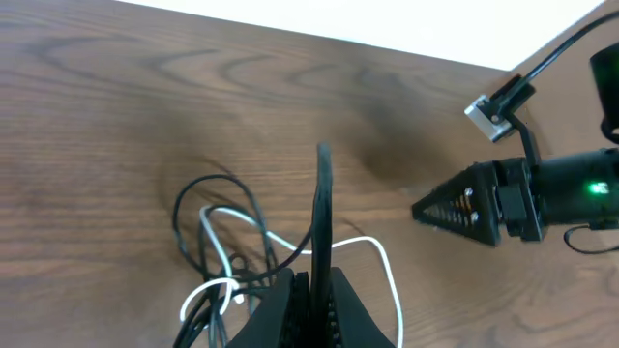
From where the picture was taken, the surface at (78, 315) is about 271 millimeters away.
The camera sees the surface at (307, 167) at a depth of 439 millimeters.
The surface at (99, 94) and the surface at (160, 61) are 88 millimeters apart.
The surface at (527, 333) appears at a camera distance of 491 millimeters.
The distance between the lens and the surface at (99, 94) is 356 millimeters.
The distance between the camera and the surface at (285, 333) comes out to 68 millimeters.
